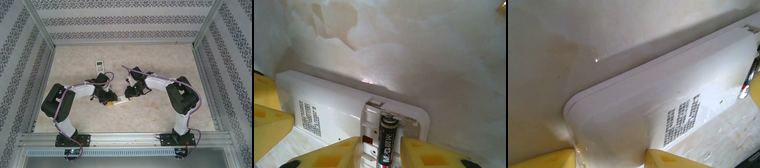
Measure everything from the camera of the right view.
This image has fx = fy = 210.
Measured only along the gripper's pointing direction, how far away from the fingertips is the battery near (753, 73)?
A. 2 cm
B. 1 cm
C. 3 cm
C

How far laterally do the gripper fingers have to travel to be aligned with the battery near (753, 73)?
A. 8 cm to the left
B. 8 cm to the right
B

How far across, left or right, is the white remote control near (663, 96) from the jaws?
A. 2 cm to the right
B. 2 cm to the left
A

